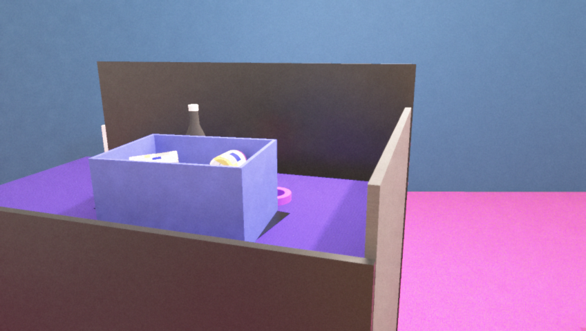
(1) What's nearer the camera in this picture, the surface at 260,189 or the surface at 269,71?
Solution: surface at 260,189
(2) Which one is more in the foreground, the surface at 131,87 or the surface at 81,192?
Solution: surface at 81,192
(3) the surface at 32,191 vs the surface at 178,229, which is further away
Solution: surface at 32,191
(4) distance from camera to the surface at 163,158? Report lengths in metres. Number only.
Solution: 1.18
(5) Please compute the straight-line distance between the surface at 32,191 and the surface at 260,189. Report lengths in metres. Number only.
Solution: 0.90
